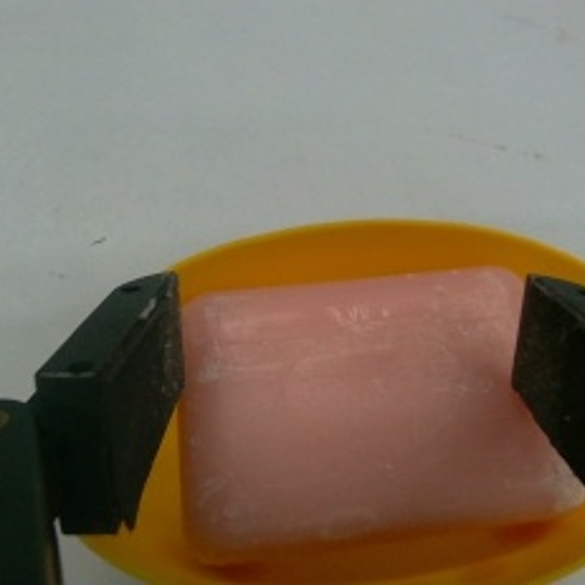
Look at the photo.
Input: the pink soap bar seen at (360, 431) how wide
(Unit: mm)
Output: 55 mm.
